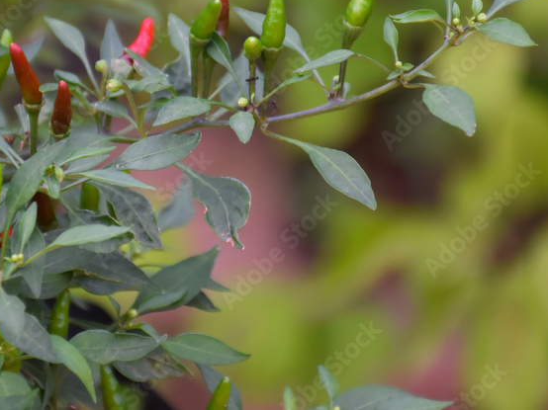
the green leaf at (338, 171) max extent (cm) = 4.0
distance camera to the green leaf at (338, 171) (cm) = 42.7
